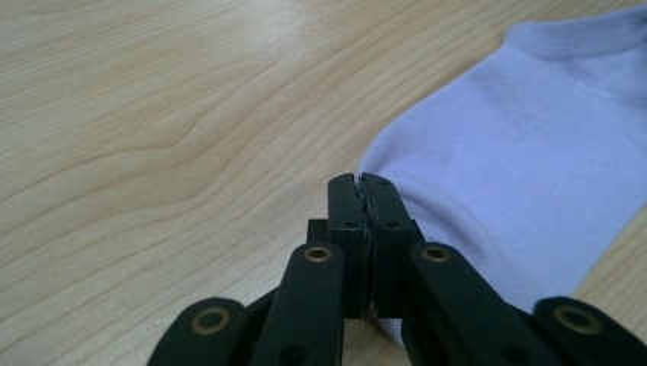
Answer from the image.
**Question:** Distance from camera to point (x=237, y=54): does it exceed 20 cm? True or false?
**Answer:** False.

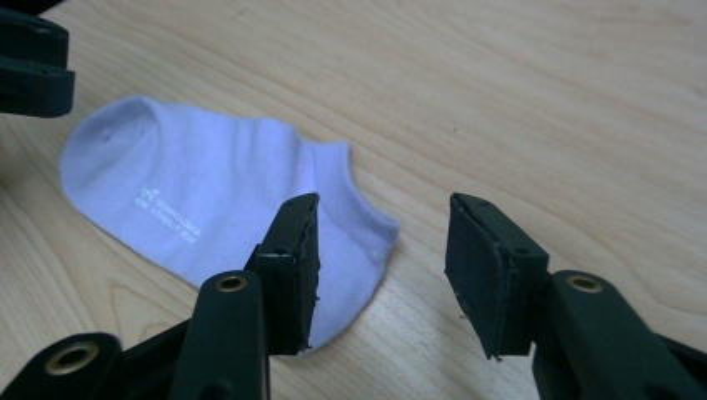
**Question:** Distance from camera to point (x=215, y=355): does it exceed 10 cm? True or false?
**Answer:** False.

